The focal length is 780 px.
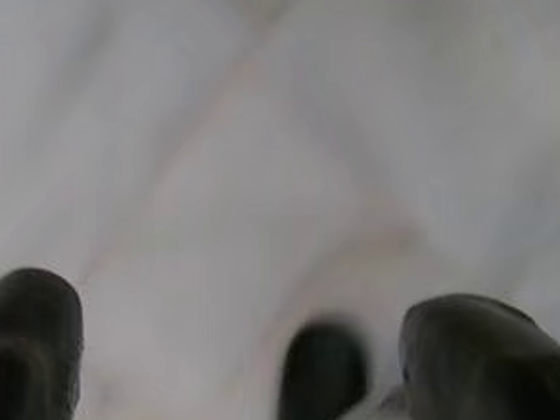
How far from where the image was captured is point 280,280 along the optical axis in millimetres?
613

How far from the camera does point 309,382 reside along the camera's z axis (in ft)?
1.967

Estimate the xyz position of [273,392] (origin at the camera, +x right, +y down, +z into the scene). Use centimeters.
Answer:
(-0.6, 14.3, 60.8)

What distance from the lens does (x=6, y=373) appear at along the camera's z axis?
6.9 centimetres

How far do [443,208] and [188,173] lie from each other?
0.199 m

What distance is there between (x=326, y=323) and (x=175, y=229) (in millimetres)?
140

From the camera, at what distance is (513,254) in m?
0.621

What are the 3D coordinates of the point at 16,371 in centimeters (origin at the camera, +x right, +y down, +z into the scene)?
(-2.5, 1.5, 7.0)

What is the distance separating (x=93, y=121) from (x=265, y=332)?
0.713 feet

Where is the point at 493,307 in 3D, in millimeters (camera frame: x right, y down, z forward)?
(25, 12, 96)

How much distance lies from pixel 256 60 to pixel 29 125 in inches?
7.45

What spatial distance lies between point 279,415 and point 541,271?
0.230 m

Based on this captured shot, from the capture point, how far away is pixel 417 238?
0.618 meters

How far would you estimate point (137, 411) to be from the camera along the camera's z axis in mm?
606

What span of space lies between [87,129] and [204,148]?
0.314ft

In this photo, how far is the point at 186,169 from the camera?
2.025 feet

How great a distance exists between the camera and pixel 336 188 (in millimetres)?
618

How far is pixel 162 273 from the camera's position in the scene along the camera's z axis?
613mm
